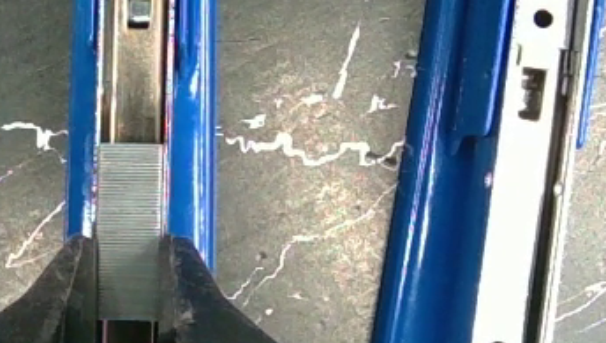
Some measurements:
The distance between the lens and the staples located at <133, 211> is 14.3 centimeters.
The surface at <134, 335> sits 14.5 centimeters from the camera.
In the depth comparison of the surface at <136, 312> and the surface at <270, 194>, the closer one is the surface at <136, 312>.
The camera sees the surface at <351, 157> at a depth of 18.7 centimeters.
The surface at <541, 157> appears at a camera distance of 16.6 centimeters.
The surface at <377, 143> is at a depth of 18.8 centimeters.
The picture puts the surface at <242, 180> at a depth of 18.4 centimeters.
